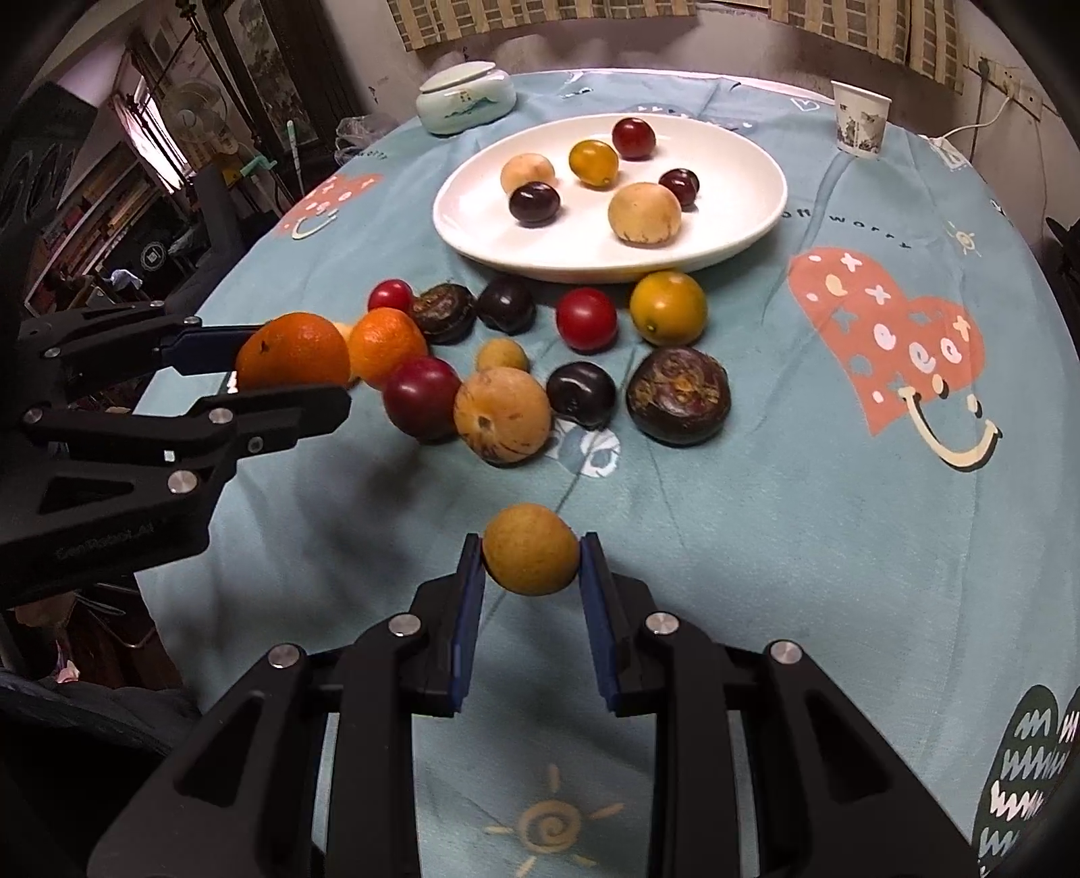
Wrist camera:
### What's the length of the vector from the small tan fruit seen at (642, 211) to the speckled tan fruit seen at (530, 550), in centimetres?
19.9 cm

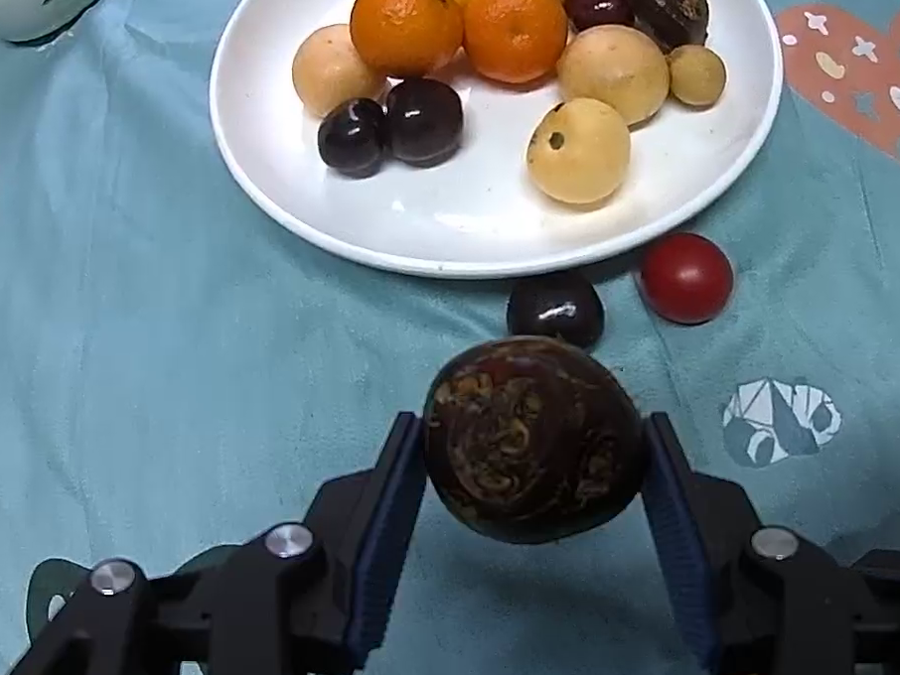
### What's the length of the vector from the white plate seen at (471, 216) to the red fruit seen at (686, 279), in centimetres?
8.4 cm

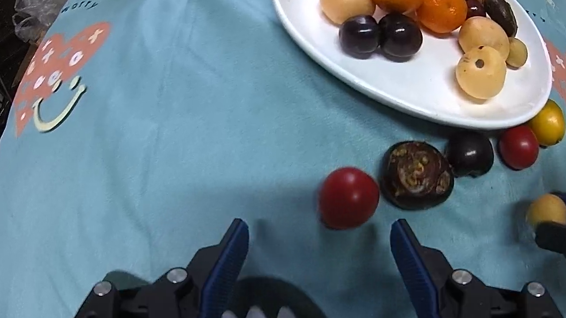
### What's the length of the vector from the white plate seen at (420, 86) to the dark cherry seen at (401, 34), in centimetres?
3.8 cm

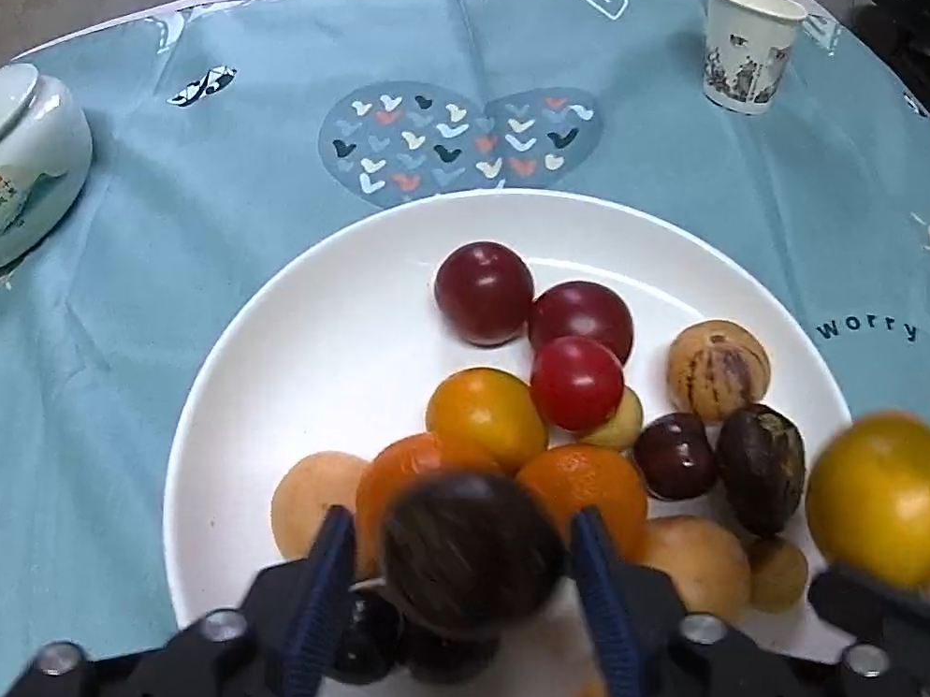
### What's the length of the vector from the red fruit seen at (577, 383) to the blue patterned cloth seen at (0, 421), in centimetres?
25.7 cm

